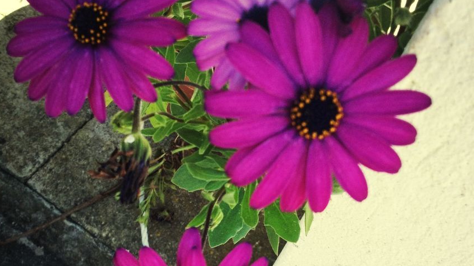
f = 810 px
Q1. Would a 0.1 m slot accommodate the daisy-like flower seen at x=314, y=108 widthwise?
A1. Yes

